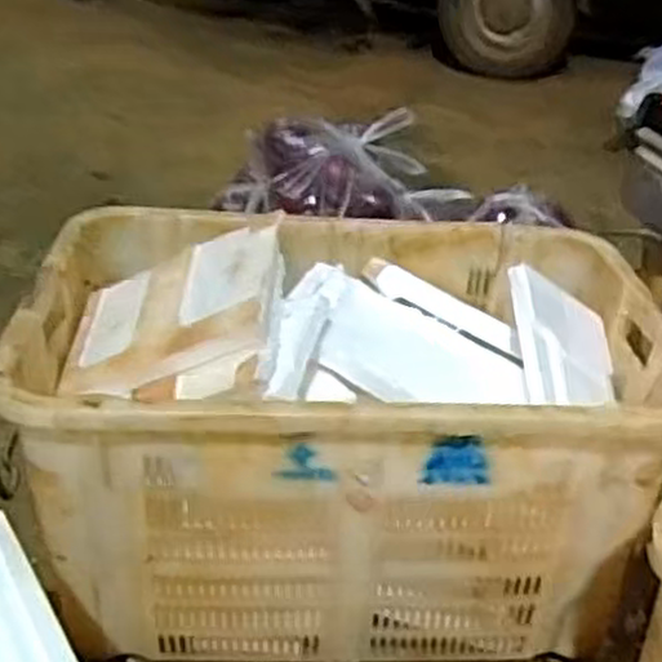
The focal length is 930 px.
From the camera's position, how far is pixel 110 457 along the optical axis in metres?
0.828

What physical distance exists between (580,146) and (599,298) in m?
1.645

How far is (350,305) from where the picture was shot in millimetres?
1051

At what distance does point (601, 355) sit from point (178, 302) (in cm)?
48.4

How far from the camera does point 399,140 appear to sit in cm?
260.3

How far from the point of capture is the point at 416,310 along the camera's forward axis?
42.86 inches

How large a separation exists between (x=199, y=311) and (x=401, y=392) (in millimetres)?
234

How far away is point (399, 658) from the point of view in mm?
996

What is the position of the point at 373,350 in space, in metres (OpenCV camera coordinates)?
(0.047, 0.022, 1.019)

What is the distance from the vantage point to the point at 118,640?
0.963 meters

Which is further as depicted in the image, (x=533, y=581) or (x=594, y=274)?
(x=594, y=274)

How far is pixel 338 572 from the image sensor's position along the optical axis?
920mm

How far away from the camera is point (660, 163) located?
142.3 centimetres

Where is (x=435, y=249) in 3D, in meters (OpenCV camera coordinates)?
(0.136, -0.104, 1.219)

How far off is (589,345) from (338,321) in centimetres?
29.5

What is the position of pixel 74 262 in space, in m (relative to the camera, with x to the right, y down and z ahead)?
(-0.288, -0.075, 1.059)

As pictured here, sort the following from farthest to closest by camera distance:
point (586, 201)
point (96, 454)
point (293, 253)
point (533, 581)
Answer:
point (586, 201) → point (293, 253) → point (533, 581) → point (96, 454)

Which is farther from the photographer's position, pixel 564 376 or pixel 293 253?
pixel 293 253

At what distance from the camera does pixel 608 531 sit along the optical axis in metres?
0.911

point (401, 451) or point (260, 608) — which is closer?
point (401, 451)

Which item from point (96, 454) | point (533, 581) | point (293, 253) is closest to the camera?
point (96, 454)

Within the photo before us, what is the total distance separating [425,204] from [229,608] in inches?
42.76

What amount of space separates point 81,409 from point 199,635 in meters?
0.328
